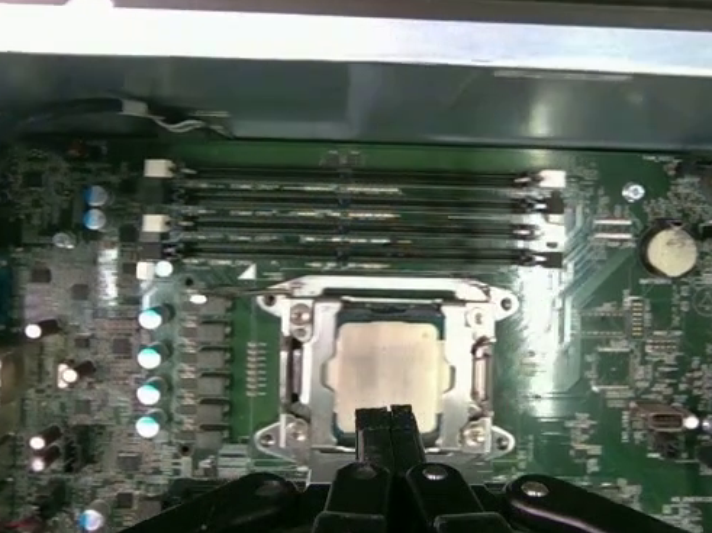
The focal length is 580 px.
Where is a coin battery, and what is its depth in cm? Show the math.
Pixel: (673, 248)
Endpoints: (641, 250), (698, 250)
Span in pixels = 698 - 641 = 57 px
Real span ≈ 2.3 cm
Depth = focal length · real span / span in pixels = 580 · 2.3 / 57 = 23.4 cm
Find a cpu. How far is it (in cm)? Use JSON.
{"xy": [387, 362], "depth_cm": 22.1}
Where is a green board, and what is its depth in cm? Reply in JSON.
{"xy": [617, 335], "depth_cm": 23.3}
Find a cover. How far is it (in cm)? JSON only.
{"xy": [313, 368], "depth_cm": 22.2}
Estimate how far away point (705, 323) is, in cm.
23.5
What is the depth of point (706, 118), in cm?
16.6
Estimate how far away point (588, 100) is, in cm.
15.2
